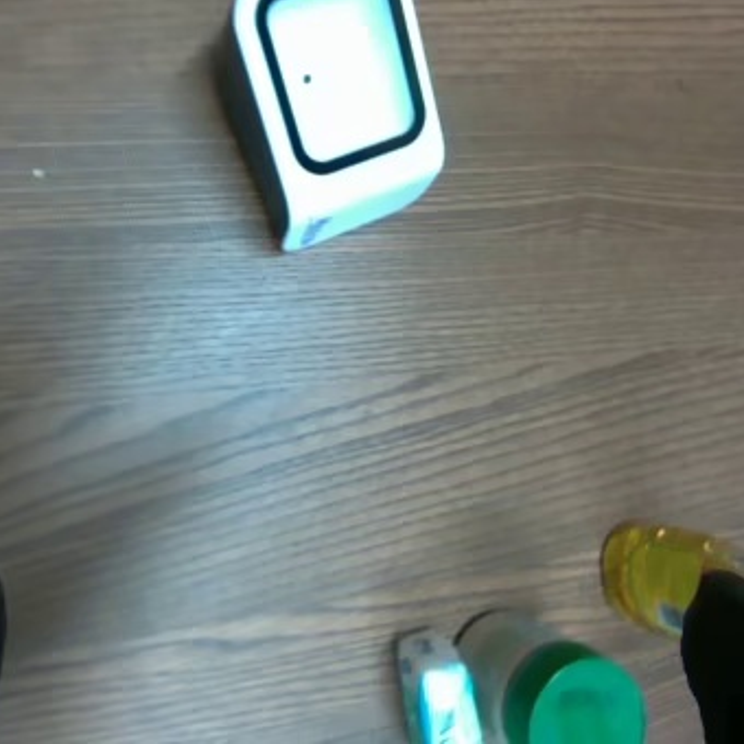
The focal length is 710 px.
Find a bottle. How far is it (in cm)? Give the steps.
Pixel: (559, 696)
Opposite edges: (473, 677), (631, 677)
Apparent size = 631 - 473 = 158 px
True size: about 7.6 cm
Distance = focal length * true size / apparent size = 710 * 7.6 / 158 = 34.2 cm
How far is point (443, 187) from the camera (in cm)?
42.1
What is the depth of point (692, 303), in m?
0.469
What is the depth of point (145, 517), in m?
0.362
